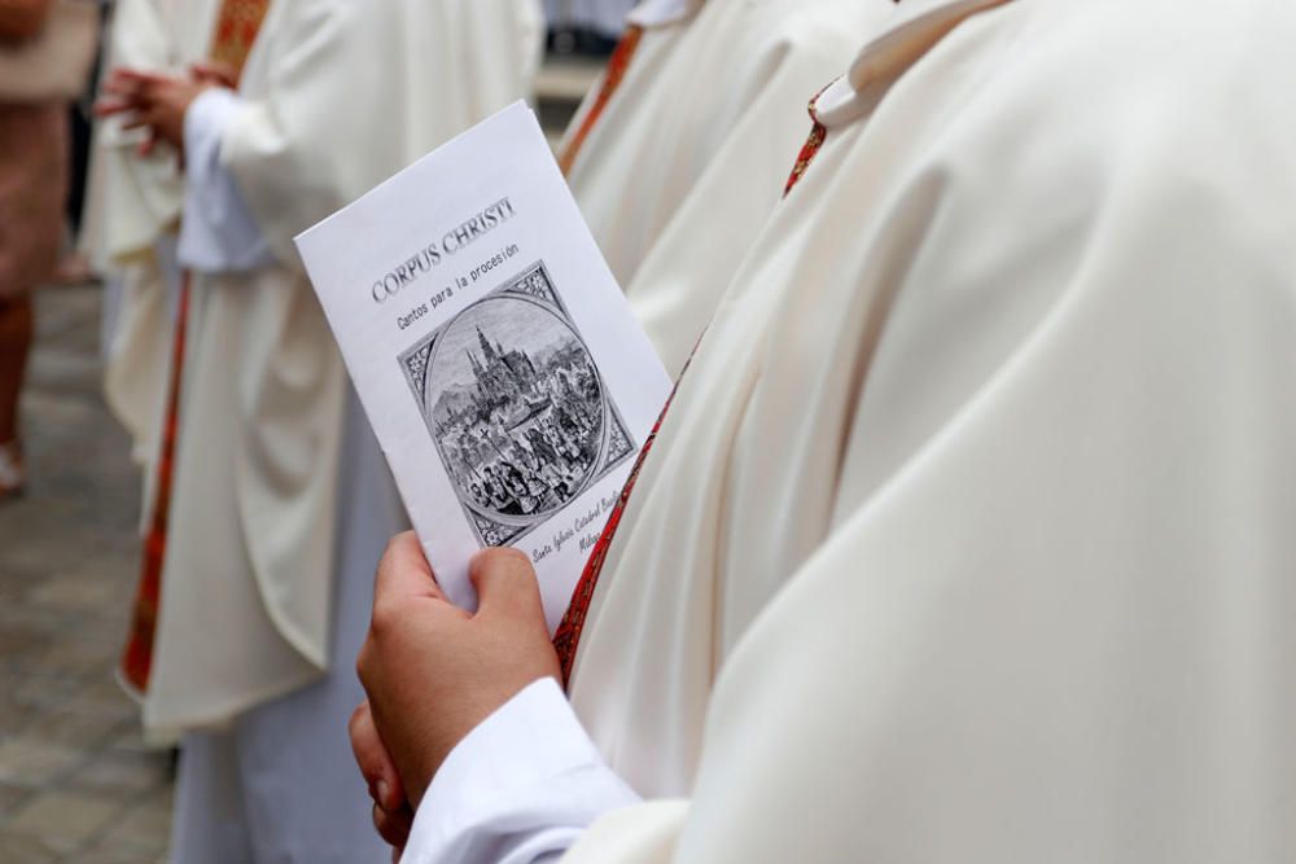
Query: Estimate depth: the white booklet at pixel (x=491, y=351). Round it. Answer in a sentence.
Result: That's 108 centimeters.
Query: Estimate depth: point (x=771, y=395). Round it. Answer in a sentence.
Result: That's 89 centimeters.
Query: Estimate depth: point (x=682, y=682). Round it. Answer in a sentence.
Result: That's 95 centimeters.
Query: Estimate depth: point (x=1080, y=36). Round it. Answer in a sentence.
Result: That's 84 centimeters.
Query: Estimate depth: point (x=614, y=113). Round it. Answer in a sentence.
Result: That's 160 centimeters.
